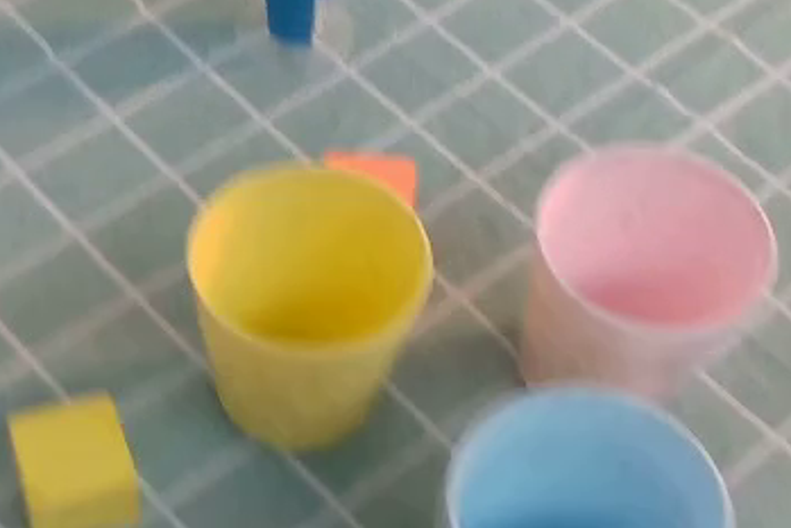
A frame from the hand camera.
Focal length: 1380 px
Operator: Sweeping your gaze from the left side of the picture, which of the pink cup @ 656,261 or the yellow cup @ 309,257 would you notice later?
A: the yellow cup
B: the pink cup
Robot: B
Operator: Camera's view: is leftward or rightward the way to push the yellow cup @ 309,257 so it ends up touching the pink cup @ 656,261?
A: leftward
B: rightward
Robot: B
